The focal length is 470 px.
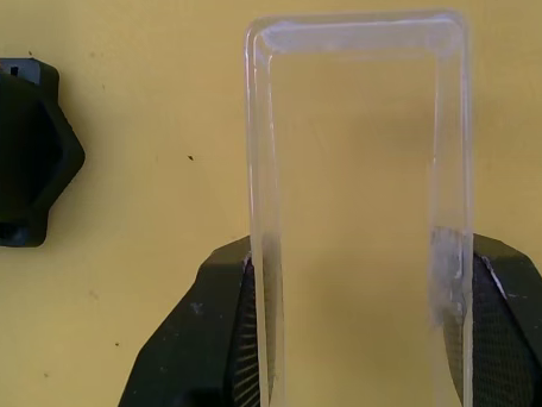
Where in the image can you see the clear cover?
(357,244)

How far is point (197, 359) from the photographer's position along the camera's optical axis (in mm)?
64

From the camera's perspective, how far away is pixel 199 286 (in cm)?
7.6

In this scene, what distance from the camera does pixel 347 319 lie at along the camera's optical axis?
82mm

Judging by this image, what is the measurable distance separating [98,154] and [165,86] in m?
0.03

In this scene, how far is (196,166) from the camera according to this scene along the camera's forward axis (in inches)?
4.75

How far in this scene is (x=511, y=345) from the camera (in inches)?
2.49

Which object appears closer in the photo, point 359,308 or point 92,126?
point 359,308

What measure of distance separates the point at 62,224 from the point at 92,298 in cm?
2.2

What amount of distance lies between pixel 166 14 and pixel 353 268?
0.276 feet

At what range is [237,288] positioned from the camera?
74 mm

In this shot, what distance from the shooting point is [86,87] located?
129mm

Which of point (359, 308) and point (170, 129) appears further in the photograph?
point (170, 129)

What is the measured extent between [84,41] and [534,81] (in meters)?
0.12

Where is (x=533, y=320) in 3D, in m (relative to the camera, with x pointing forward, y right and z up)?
(0.063, 0.037, -0.017)

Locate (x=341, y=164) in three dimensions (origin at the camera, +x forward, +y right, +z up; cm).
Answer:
(8.7, 1.3, 0.7)

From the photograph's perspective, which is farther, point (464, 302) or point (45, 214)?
point (45, 214)

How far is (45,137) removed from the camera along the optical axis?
12.8 cm
